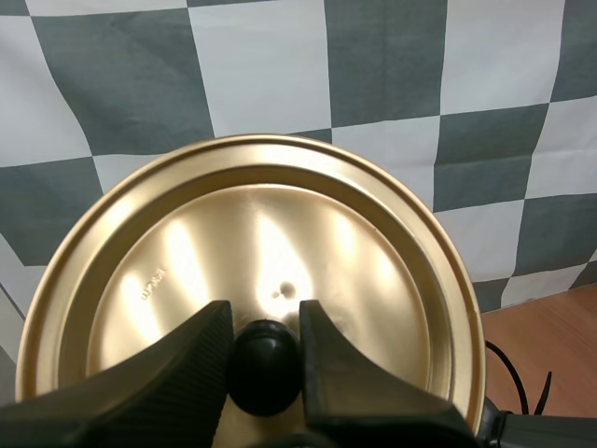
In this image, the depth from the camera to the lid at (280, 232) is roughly 6 inches.
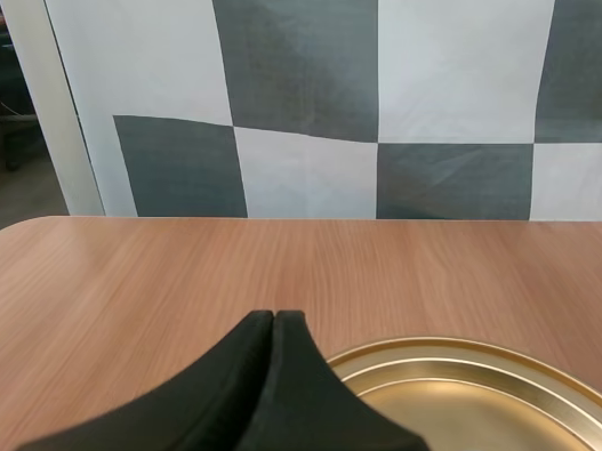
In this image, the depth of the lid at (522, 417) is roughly 8 inches.
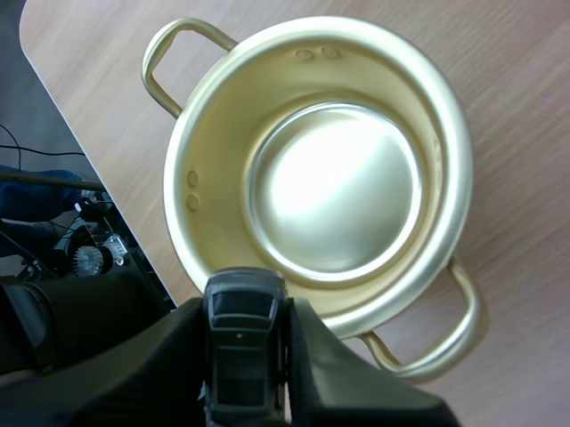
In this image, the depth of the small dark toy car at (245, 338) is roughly 4 inches.
